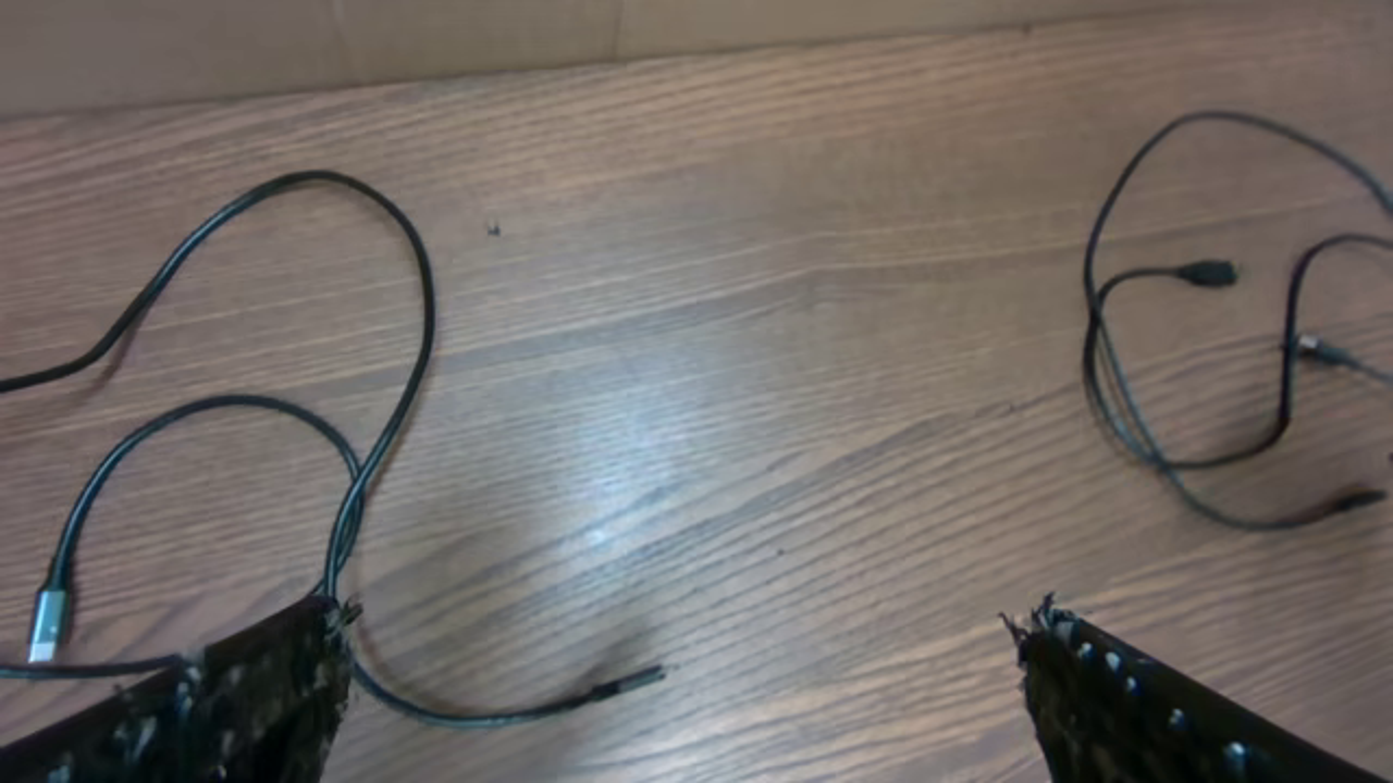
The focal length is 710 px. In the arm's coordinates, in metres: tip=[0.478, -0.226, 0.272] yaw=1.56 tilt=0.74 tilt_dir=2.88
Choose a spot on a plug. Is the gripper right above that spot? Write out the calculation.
Plug: pixel (51, 601)
Where the gripper would land: (576, 593)
Offset right in the image: about -0.227 m
Offset up in the image: about -0.004 m
Image right, in the arm's axes = (cos(yaw), sin(yaw)) = (cos(1.56), sin(1.56)) = (0.011, 1.000)
Image up, in the arm's axes = (-sin(yaw), cos(yaw)) = (-1.000, 0.011)
Move = offset right * image right + offset up * image up = -0.227 * (0.011, 1.000) + (-0.004) * (-1.000, 0.011) = (0.002, -0.227) m
Target = tip + move = (0.478, -0.226) + (0.002, -0.227) = (0.480, -0.453) m
Length of the move = sqrt(0.002^2 + (-0.227)^2) = 0.227 m
Lined up (within 0.02 m)? 0.227 >= 0.02, so no
